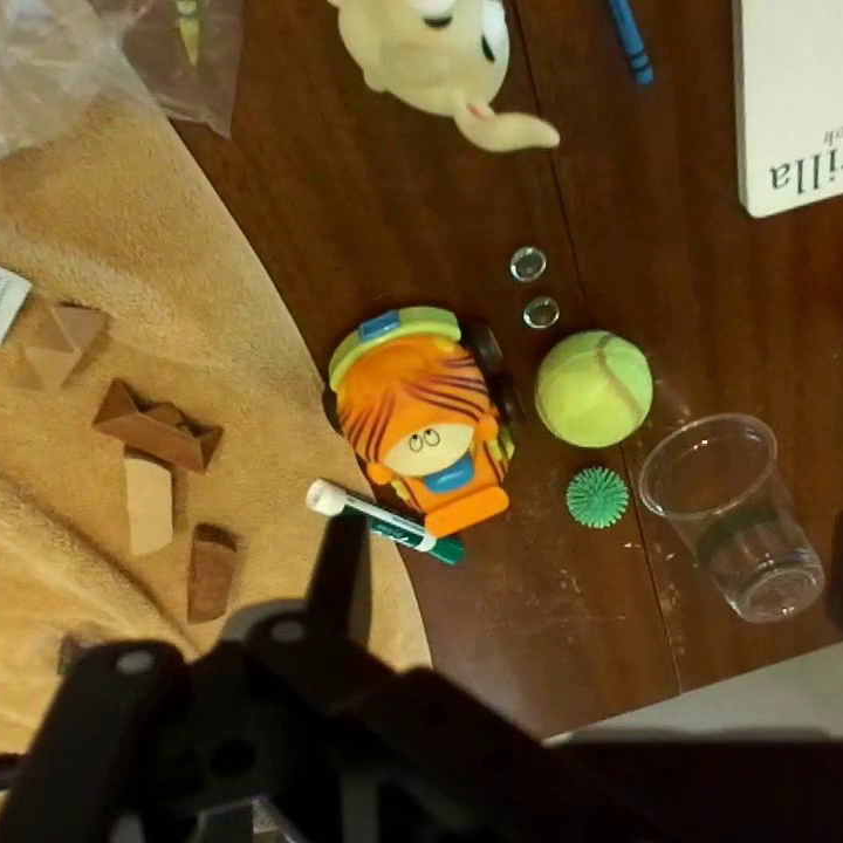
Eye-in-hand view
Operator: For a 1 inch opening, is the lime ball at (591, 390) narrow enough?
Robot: Nope.
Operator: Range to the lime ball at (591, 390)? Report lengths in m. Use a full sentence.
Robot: The depth of the lime ball at (591, 390) is 0.439 meters.
